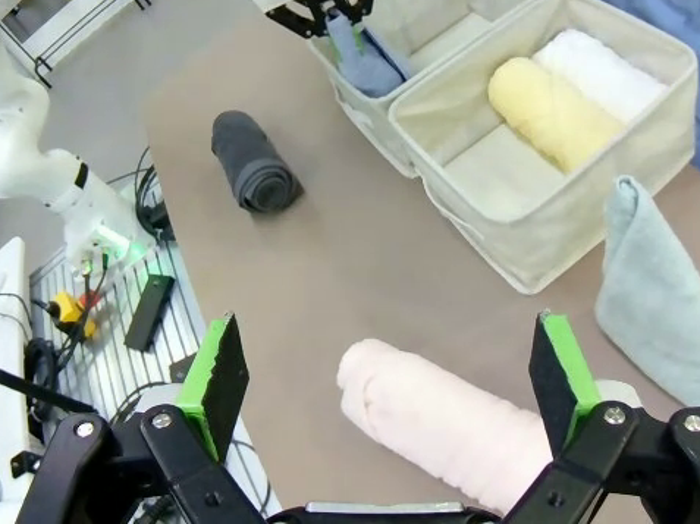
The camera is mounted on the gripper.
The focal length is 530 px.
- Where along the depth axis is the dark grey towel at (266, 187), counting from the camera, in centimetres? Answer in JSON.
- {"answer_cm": 69.5}
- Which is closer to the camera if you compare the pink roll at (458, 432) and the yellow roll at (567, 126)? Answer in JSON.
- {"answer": "pink roll"}
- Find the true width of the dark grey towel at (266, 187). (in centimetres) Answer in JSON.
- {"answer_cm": 8.0}
